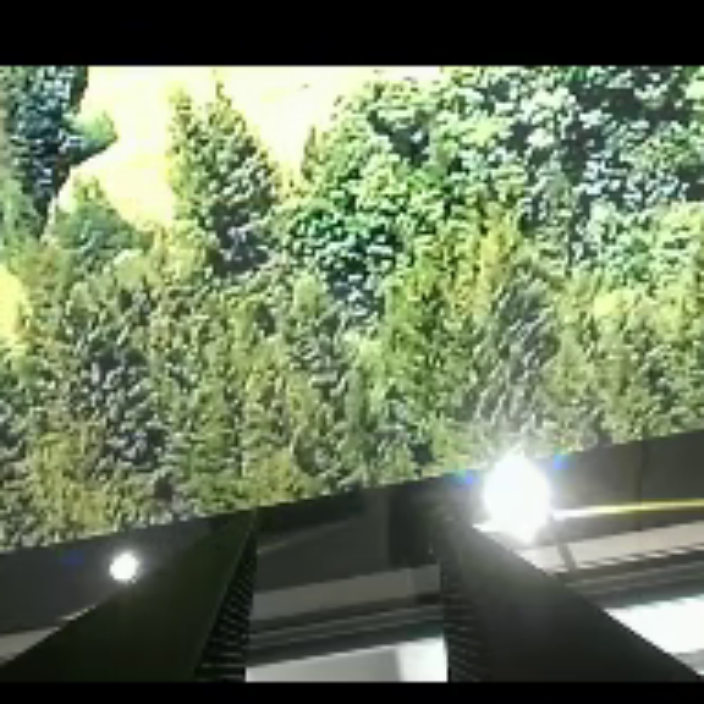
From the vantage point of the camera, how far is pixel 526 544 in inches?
13.52

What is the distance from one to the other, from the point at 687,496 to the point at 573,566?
5.0 centimetres

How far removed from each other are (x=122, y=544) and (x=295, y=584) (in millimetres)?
73

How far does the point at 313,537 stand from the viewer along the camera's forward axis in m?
0.350

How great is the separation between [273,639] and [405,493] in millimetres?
92

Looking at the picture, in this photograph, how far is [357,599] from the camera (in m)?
0.359

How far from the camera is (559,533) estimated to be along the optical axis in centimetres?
34.1

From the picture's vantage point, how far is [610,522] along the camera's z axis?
1.108 feet

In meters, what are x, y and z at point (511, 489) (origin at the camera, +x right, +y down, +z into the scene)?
(0.060, 0.052, 0.335)

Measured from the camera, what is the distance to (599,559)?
344 millimetres

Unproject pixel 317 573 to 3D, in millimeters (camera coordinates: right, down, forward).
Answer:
(-14, 91, 356)

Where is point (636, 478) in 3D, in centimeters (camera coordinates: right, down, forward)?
(10.6, 4.7, 33.1)

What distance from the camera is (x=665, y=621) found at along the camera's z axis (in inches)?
13.84

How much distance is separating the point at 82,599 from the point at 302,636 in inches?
3.72

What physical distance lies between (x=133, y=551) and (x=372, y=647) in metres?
0.107

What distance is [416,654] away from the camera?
36.4 centimetres

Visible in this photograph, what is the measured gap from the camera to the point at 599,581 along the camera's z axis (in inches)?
13.64
